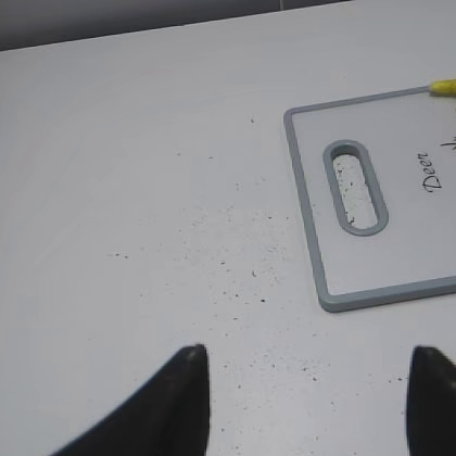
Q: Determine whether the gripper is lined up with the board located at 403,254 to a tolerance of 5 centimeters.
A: No
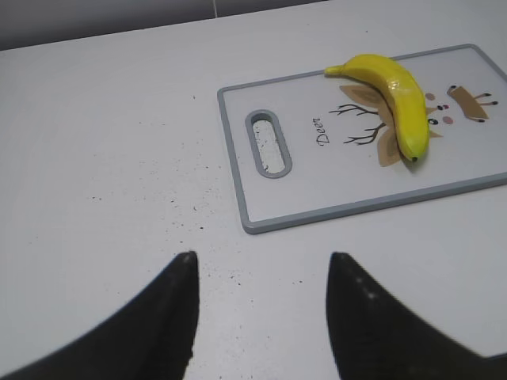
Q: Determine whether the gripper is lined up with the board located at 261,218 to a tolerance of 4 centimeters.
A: No
